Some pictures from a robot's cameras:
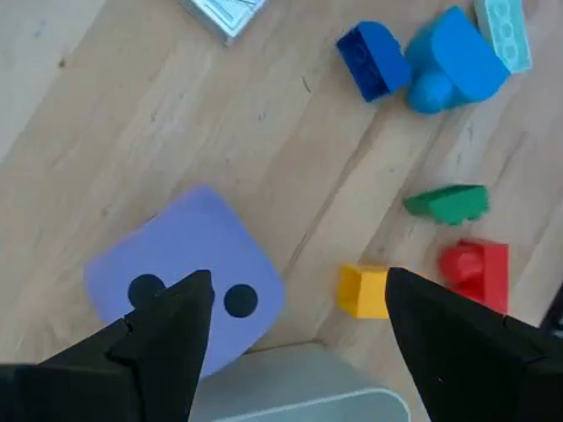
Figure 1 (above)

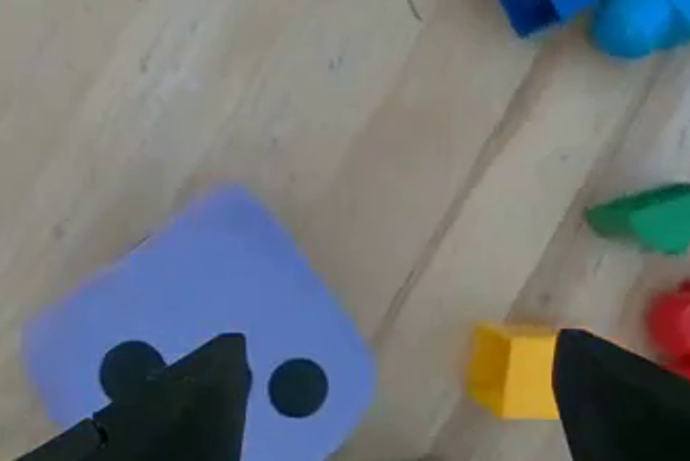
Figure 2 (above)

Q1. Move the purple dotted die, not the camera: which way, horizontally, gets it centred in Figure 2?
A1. right

